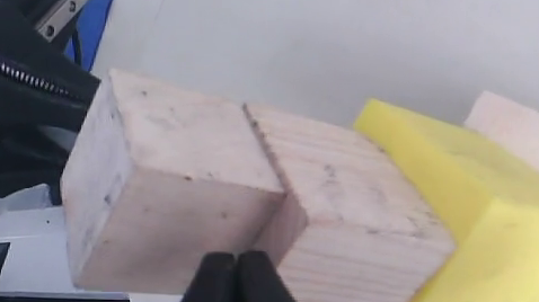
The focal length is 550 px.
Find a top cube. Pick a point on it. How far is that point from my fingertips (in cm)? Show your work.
Where the fingertips would meet: at (236, 294), depth ≈ 12.0 cm
Top cube: at (169, 186), depth ≈ 12.2 cm
Ahead = object depth - fingertip depth = 12.2 - 12.0 = 0.2 cm
Right of the fingertips ≈ -1.5 cm
Down from the fingertips ≈ -2.3 cm
Straight-line distance = sqrt(ahead^2 + right^2 + down^2) = sqrt(0.2^2 + (-1.5)^2 + (-2.3)^2) = 2.8 cm
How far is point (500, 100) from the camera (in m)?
0.218
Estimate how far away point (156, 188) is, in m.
0.121
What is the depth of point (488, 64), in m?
0.321
